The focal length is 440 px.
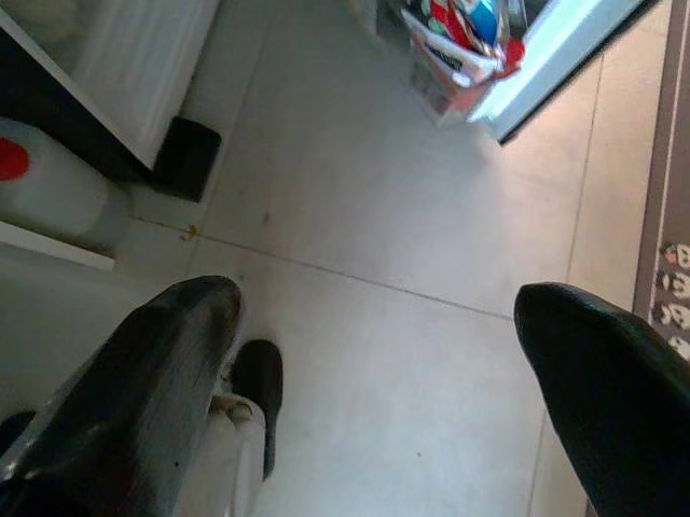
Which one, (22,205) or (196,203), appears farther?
(196,203)

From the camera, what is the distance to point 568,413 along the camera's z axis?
0.082 m

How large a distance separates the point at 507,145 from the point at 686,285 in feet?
1.226

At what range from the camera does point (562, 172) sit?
73.3 centimetres

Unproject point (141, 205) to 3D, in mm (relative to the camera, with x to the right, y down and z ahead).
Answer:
(-314, -75, 671)

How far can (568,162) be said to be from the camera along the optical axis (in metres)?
0.736

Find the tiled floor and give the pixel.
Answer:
[368, 215]

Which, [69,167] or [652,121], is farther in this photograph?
[652,121]

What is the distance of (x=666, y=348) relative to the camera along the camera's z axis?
68 millimetres

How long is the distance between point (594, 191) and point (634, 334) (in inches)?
30.37

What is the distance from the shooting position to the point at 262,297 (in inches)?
26.59

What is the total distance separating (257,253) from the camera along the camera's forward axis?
0.680 meters

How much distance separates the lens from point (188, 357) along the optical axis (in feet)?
0.243

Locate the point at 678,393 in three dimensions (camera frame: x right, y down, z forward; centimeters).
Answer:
(4.7, 2.0, 6.1)

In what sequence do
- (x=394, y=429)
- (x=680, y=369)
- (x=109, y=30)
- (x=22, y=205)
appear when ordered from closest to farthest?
1. (x=680, y=369)
2. (x=22, y=205)
3. (x=109, y=30)
4. (x=394, y=429)

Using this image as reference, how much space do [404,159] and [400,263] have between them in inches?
6.70

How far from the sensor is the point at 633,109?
29.74 inches
